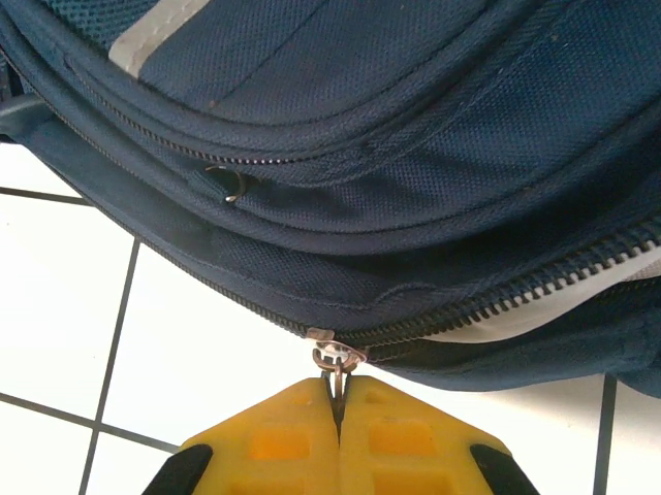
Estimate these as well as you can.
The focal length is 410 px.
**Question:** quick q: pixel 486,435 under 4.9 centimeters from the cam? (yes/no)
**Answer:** No

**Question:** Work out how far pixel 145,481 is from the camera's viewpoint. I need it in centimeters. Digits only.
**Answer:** 17.3

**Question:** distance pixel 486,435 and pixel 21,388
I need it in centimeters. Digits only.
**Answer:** 21.8

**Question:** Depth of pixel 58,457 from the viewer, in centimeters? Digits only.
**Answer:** 18.3

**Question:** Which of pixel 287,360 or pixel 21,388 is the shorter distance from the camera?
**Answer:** pixel 287,360

